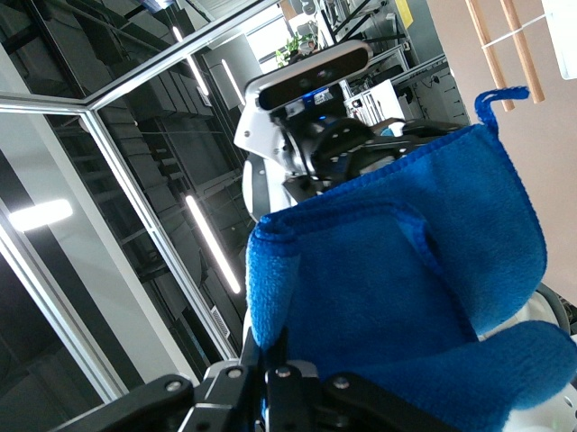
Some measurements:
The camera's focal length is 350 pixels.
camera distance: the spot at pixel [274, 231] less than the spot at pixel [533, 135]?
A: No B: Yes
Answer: B
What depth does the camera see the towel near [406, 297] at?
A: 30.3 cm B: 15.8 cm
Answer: B
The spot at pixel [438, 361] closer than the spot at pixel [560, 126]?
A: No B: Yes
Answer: B
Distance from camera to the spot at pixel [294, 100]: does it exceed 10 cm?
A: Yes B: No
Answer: A
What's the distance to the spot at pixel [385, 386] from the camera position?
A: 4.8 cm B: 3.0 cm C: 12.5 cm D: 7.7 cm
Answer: C
